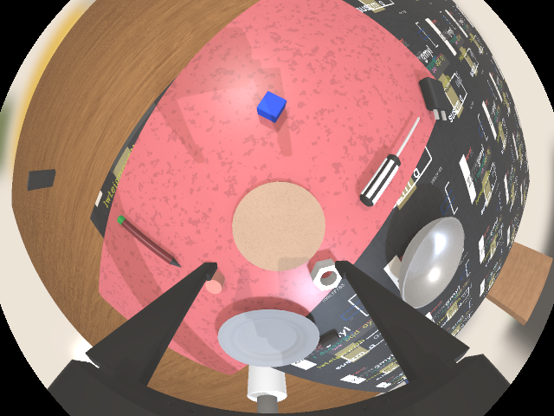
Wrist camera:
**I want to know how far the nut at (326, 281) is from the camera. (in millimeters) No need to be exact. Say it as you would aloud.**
two hundred three millimetres

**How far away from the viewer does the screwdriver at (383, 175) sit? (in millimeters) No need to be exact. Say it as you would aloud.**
one hundred seventy-one millimetres

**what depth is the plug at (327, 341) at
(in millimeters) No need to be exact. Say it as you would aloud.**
two hundred twenty-three millimetres

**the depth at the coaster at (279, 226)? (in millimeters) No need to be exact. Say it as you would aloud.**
one hundred ninety millimetres

